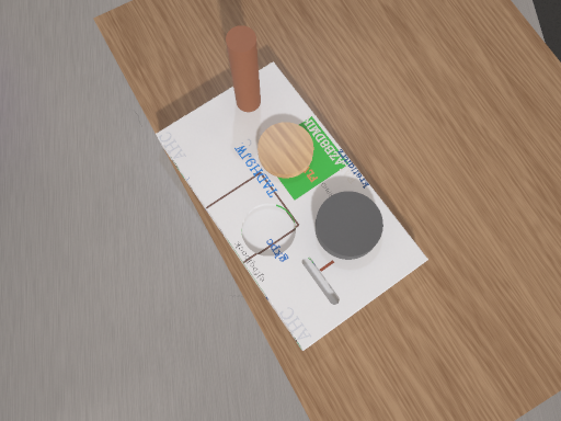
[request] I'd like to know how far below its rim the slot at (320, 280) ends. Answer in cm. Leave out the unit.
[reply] 0.5
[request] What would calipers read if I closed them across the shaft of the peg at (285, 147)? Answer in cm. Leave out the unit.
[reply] 3.1
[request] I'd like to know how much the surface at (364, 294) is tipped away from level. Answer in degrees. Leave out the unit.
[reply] 0
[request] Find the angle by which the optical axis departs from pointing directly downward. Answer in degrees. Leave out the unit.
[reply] 16
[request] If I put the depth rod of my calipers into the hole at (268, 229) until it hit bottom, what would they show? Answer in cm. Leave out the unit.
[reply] 0.4
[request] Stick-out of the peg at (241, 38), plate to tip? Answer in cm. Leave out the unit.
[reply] 6.1
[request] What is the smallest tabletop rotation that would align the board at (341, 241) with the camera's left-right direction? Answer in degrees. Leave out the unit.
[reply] 55
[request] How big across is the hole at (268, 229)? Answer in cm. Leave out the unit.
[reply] 2.9
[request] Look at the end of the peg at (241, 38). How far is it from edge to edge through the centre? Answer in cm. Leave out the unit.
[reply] 1.4
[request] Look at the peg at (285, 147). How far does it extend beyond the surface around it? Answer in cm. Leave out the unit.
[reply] 0.6
